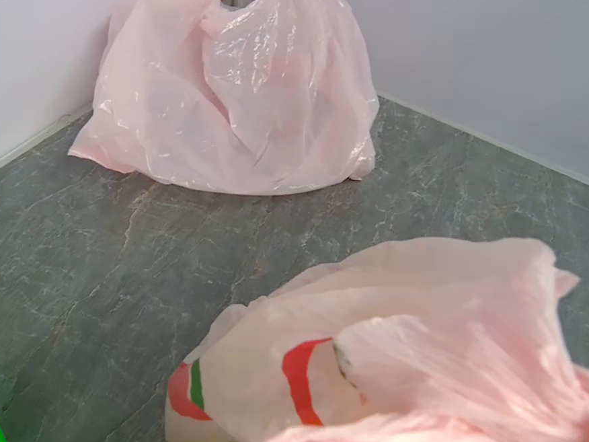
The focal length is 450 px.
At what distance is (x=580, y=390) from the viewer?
0.100 metres

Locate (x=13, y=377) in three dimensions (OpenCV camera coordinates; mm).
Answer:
(-222, 116, 323)

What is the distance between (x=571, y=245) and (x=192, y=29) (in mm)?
443

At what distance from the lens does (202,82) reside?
495 millimetres

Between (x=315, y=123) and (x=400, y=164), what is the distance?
4.62 inches

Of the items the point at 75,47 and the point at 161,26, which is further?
the point at 75,47

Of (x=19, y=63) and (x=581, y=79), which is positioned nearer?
(x=19, y=63)

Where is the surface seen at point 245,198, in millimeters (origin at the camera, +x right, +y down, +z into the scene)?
(-54, -22, 478)

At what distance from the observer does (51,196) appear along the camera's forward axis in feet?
1.460

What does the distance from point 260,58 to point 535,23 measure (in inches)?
11.55

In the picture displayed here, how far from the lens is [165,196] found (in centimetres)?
46.5

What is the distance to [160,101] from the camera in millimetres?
432

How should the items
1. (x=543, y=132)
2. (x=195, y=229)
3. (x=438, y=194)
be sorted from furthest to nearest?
(x=543, y=132), (x=438, y=194), (x=195, y=229)

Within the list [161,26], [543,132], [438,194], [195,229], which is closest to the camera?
[195,229]

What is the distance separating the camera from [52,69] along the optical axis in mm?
507

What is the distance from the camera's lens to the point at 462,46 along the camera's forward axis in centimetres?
58.3

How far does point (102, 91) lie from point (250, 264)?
7.93 inches

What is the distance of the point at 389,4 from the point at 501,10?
0.414 feet

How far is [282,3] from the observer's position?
538 mm

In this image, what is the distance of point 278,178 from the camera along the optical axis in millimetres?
459

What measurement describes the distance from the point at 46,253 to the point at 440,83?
0.504m

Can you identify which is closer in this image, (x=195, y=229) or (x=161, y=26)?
(x=195, y=229)

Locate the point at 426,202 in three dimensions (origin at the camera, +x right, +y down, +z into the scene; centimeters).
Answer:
(13.4, -1.8, 50.7)
